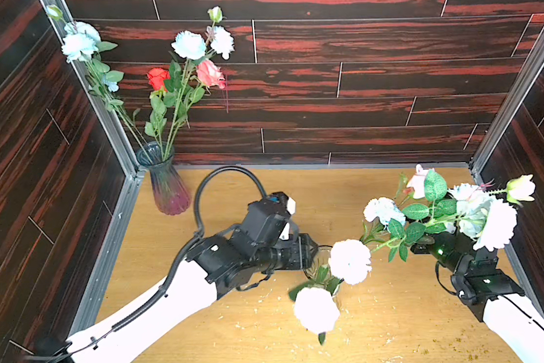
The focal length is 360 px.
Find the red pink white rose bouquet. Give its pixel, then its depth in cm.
(193, 69), 85.8 cm
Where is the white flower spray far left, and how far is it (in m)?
(81, 41), 0.807 m
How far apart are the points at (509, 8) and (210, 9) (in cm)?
70.4
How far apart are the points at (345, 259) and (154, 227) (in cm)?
69.6
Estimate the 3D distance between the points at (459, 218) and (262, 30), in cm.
64.8
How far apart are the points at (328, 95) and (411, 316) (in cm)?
63.4
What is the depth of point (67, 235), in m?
0.903
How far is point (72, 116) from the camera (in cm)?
93.2
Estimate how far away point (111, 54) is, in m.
0.874
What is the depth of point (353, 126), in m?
1.088
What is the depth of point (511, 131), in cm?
108.2
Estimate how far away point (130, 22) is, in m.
0.875
